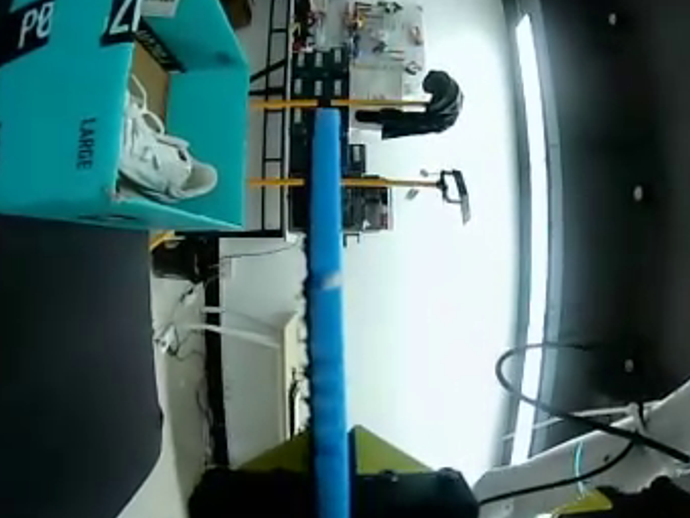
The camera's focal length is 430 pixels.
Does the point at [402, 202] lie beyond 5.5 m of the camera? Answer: Nope
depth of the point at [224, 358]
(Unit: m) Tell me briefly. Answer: It's about 3.25 m away.
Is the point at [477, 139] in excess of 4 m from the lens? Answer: Nope
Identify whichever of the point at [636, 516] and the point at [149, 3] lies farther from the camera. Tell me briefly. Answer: The point at [149, 3] is further away.
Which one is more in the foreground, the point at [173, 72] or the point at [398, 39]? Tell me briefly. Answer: The closer one is the point at [173, 72].
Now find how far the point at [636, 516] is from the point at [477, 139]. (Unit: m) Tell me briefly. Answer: Approximately 3.36 m.
